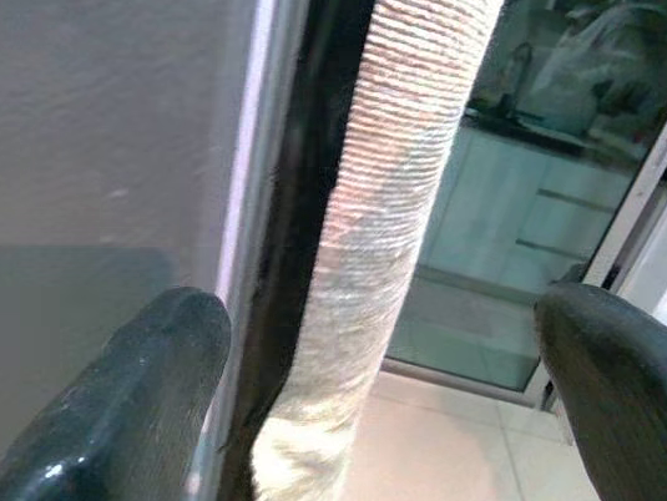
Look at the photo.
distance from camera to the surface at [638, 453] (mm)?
68 millimetres
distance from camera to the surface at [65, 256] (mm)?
109 millimetres
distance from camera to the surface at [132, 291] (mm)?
111 millimetres
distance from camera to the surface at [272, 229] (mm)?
113 millimetres
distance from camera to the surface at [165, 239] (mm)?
112 millimetres
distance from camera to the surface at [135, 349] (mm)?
71 millimetres
